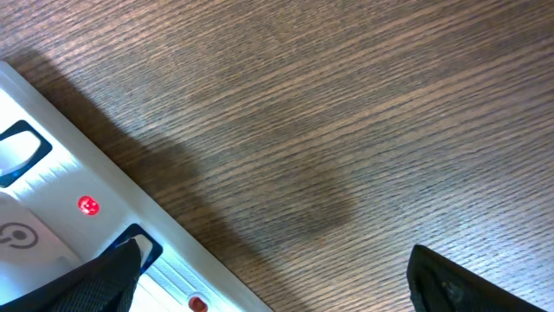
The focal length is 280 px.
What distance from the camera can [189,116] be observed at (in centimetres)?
11.6

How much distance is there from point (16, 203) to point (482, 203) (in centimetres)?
18.0

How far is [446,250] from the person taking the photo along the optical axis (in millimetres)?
119

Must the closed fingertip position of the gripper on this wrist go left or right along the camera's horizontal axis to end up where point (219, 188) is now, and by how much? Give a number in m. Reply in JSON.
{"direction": "left", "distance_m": 0.023}

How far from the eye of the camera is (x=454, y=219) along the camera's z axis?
118 millimetres

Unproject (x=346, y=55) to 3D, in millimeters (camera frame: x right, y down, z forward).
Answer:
(29, -40, 112)

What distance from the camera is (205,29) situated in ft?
0.368

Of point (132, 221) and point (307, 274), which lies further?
point (307, 274)

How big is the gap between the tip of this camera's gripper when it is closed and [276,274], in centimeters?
3.2

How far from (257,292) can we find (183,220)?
0.148 ft

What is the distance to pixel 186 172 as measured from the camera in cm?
11.8

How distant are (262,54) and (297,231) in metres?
0.075

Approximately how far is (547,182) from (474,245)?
39 millimetres

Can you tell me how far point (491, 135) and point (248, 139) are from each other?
0.100 metres

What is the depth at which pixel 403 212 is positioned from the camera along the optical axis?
0.118 m

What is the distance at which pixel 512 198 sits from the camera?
11.7 centimetres

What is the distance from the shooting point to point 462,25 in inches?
4.34

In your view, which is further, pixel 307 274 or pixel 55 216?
pixel 307 274

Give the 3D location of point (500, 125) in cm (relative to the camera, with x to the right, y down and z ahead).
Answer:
(9.3, -1.2, 11.4)

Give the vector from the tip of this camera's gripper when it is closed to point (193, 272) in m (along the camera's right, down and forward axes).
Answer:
(-0.030, 0.009, 0.010)

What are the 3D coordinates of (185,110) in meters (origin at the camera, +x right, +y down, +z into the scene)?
(-0.037, -0.018, 0.116)

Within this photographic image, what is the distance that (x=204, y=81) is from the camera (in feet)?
0.375

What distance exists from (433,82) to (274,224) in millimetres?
87

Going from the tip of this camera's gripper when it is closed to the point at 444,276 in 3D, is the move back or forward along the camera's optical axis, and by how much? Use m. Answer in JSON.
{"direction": "back", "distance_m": 0.020}
